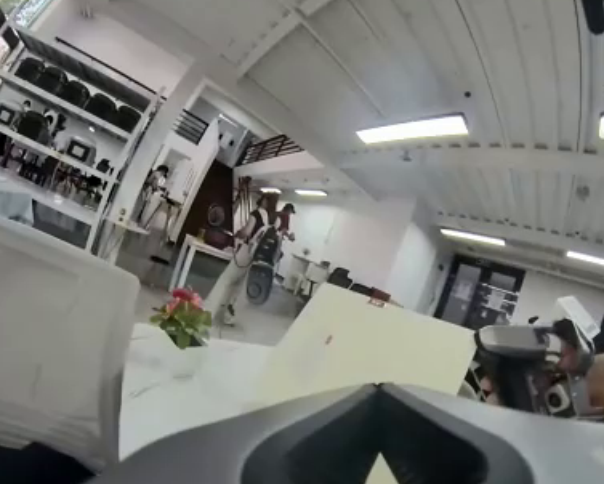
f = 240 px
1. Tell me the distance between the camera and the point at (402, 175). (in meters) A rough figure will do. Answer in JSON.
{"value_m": 3.6}
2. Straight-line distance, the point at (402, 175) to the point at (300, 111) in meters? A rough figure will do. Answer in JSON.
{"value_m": 1.8}
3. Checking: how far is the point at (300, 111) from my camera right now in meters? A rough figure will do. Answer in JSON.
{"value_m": 3.3}
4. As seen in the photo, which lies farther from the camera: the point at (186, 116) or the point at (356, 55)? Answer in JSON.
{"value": "point at (186, 116)"}
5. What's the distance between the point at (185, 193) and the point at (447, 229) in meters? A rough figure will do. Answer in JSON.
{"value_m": 5.1}
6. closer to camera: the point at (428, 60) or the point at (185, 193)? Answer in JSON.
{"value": "point at (428, 60)"}
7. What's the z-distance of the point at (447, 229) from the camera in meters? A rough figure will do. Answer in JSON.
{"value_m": 3.7}
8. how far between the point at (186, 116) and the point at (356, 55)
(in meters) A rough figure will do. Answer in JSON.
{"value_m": 7.1}
